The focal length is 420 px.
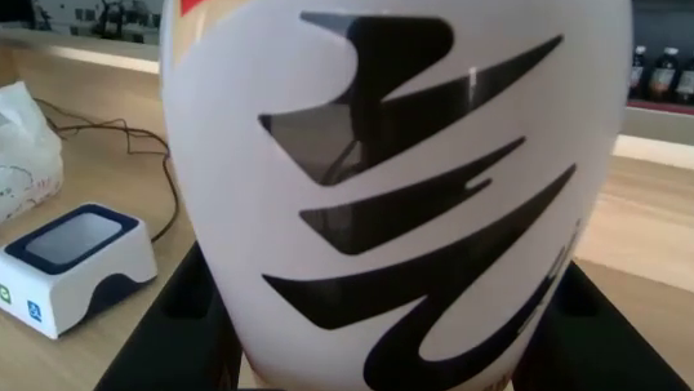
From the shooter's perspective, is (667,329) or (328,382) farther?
(667,329)

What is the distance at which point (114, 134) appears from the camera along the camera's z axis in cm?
83.8

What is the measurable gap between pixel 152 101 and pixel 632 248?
79.8cm

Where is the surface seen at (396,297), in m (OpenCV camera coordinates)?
(0.007, 0.015, 0.062)

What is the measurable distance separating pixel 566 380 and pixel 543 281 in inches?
0.69

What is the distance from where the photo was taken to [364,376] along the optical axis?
71 mm

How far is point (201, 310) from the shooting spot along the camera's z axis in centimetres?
8.3

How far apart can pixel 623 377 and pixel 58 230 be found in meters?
0.454

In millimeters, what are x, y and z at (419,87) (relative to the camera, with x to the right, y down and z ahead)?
(8, -13, 50)

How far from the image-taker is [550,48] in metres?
0.051

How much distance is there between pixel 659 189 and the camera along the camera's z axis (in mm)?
411

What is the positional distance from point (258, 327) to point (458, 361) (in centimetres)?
3.5

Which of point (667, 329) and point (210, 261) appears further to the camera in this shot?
point (667, 329)

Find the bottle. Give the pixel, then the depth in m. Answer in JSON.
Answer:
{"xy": [403, 195], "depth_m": 0.055}

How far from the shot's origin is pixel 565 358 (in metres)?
0.071

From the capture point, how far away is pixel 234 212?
0.061 metres

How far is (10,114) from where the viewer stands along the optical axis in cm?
54.7

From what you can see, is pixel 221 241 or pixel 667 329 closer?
pixel 221 241
